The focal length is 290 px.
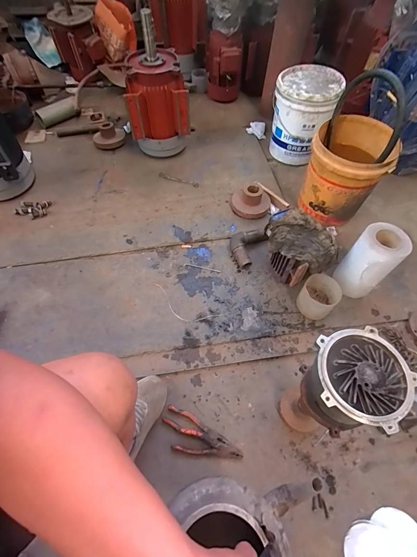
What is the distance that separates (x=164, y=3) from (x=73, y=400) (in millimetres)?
1897

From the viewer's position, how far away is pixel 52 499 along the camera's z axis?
238 mm

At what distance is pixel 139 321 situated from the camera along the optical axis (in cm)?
97.2

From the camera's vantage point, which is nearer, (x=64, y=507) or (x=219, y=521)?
(x=64, y=507)

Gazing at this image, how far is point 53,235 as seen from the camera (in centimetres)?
119.3

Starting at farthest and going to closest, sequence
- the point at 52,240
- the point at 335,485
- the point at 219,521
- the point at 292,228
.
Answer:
1. the point at 52,240
2. the point at 292,228
3. the point at 335,485
4. the point at 219,521

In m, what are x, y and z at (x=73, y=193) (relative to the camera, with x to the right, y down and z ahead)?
(-0.632, -0.396, 1.332)

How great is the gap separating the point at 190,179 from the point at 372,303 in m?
0.93

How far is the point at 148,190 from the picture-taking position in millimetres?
1303

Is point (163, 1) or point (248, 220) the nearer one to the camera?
point (248, 220)

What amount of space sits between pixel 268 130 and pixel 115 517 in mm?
1700

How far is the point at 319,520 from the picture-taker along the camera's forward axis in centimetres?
71.7

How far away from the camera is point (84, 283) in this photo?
1.05 meters

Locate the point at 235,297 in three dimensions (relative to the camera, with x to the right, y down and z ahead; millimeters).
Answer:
(97, 69, 1033)

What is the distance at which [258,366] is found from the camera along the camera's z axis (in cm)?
91.9

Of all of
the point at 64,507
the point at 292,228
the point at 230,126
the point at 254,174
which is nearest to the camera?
the point at 64,507

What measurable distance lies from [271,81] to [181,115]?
2.054 ft

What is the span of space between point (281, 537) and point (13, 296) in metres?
1.06

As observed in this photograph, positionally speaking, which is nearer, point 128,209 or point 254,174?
point 128,209

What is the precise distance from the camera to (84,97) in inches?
68.48

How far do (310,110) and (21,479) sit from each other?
143.9 centimetres

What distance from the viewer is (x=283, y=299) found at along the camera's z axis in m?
1.03

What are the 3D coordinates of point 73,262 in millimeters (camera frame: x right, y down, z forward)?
(-527, -61, 1115)
